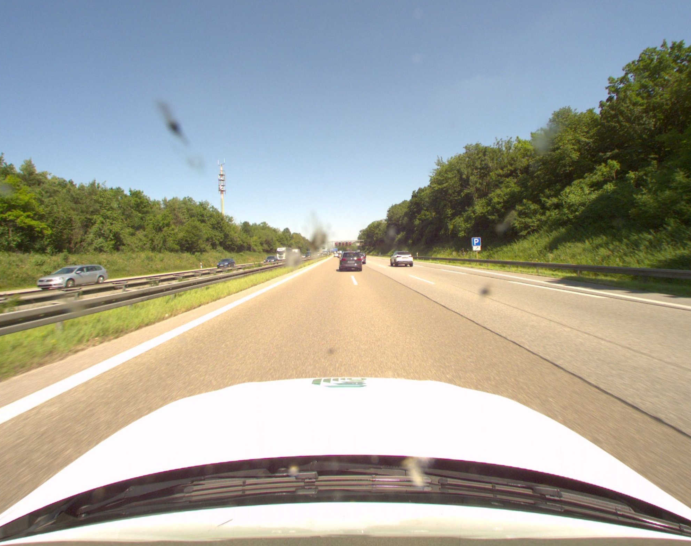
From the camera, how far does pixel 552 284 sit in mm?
15079

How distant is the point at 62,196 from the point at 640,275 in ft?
197

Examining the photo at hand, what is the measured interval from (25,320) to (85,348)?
2.94 ft

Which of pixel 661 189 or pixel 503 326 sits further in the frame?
pixel 661 189

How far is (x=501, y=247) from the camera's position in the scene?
38.5m

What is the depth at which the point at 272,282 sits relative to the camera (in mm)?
17777

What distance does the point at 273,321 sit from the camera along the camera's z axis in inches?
298

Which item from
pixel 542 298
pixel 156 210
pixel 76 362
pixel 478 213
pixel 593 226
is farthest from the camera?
pixel 156 210

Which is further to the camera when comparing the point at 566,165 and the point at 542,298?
the point at 566,165

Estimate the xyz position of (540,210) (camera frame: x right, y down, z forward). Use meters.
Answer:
(19.66, -6.28, 34.42)

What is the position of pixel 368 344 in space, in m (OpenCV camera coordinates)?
(0.36, 1.15, 5.65)

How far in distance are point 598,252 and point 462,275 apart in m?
8.95

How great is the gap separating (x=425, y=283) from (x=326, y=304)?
7.58m

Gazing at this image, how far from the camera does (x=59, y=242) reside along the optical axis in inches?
1475

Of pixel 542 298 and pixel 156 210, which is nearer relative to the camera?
pixel 542 298

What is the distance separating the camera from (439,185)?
57.7 m

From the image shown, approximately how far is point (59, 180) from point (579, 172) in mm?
73491

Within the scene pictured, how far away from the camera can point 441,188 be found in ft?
190

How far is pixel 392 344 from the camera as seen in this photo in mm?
5700

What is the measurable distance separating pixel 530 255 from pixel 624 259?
34.2 feet

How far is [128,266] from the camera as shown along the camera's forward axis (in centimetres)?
4274

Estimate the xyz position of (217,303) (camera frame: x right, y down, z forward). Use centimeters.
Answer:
(-391, 92, 1017)

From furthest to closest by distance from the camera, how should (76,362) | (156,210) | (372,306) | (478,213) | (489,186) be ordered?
1. (156,210)
2. (489,186)
3. (478,213)
4. (372,306)
5. (76,362)
